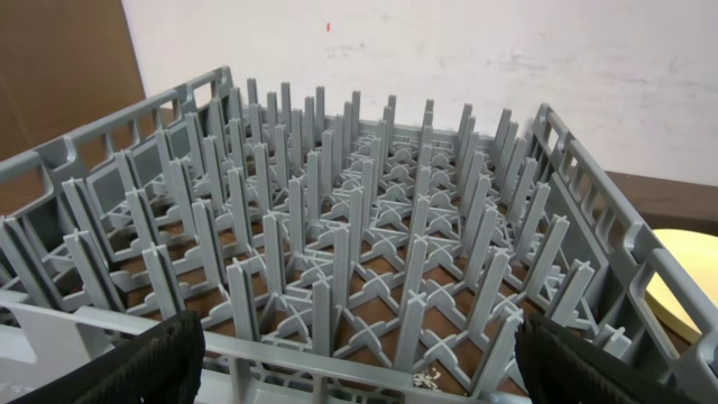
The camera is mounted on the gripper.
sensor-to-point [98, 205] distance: 35.5 centimeters
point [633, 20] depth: 47.6 centimeters
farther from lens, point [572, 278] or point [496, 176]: point [496, 176]
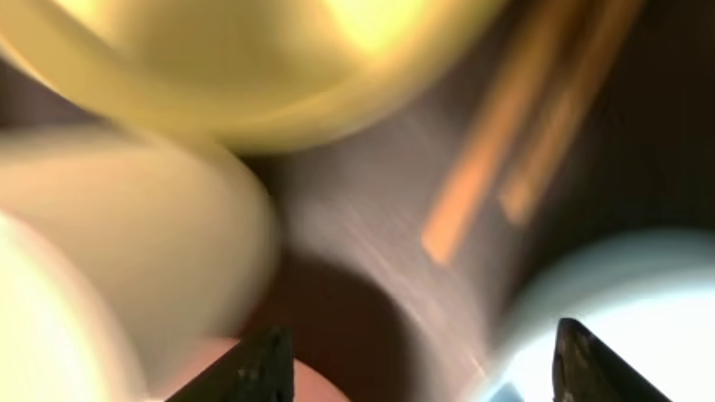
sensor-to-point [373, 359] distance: 17.7 centimeters
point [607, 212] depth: 14.0 centimeters
